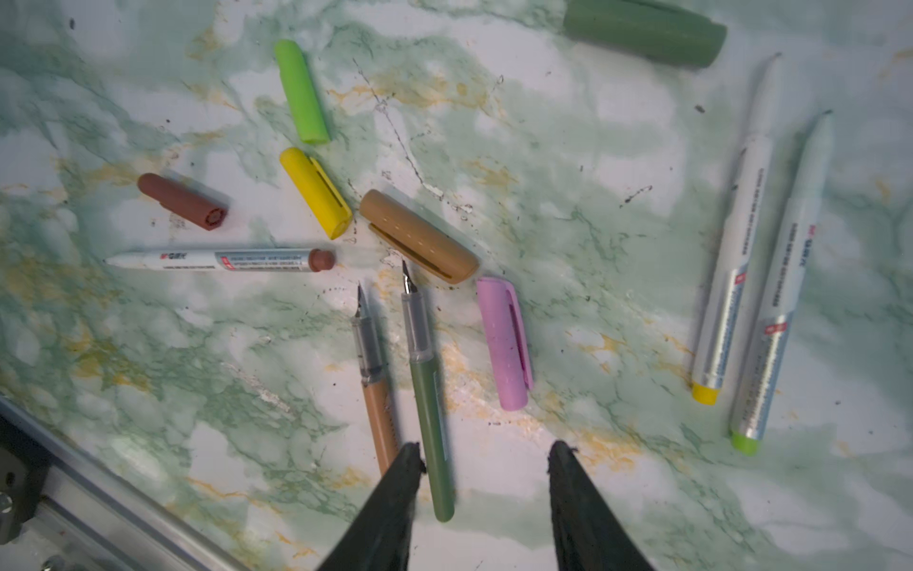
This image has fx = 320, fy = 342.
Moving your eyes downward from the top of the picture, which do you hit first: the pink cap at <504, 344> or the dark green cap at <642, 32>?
the dark green cap
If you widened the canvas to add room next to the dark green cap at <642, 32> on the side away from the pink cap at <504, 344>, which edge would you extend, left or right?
right
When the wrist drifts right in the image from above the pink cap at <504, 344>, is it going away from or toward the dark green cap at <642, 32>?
toward
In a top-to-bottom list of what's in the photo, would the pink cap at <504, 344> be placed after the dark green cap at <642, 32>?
yes
